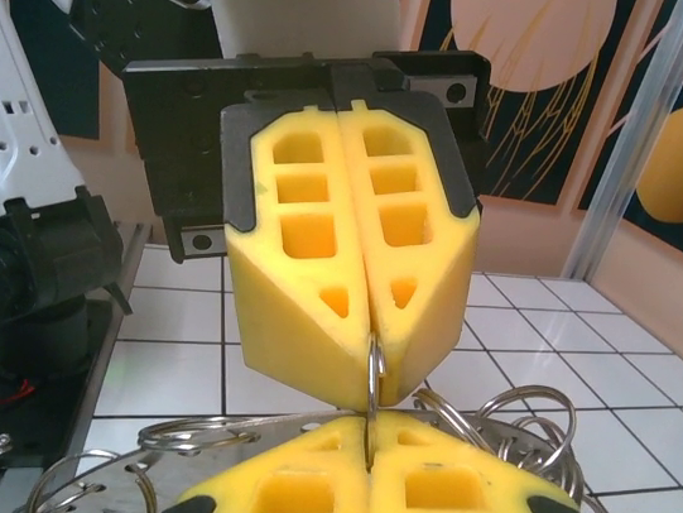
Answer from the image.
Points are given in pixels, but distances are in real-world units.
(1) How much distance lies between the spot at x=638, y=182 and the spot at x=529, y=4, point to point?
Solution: ~34.3 cm
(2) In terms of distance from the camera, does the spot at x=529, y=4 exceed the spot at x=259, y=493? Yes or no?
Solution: Yes.
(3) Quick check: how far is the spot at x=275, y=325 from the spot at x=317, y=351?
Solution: They're about 1.0 cm apart.
